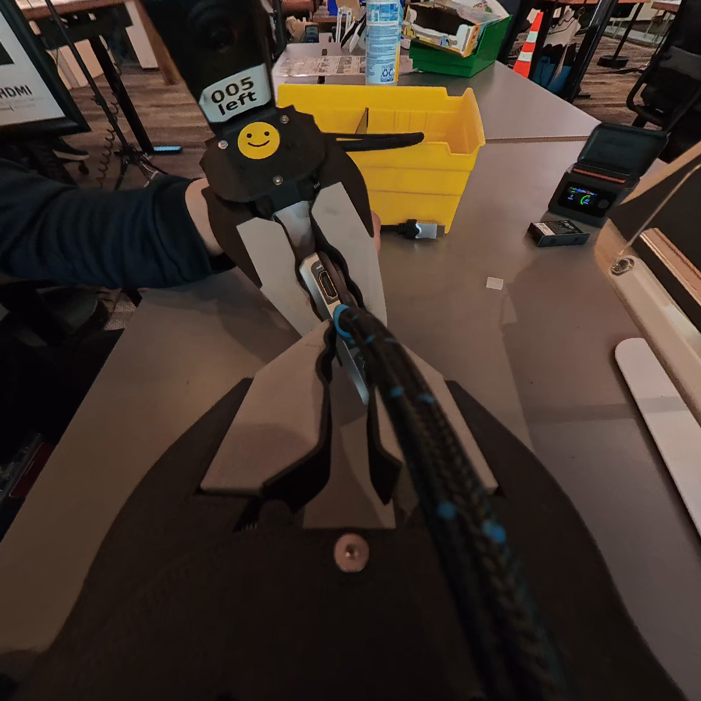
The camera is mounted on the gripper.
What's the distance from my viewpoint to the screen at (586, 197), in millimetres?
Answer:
365
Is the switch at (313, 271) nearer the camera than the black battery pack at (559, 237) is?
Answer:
yes
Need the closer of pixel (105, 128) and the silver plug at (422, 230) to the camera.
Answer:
silver plug at (422, 230)
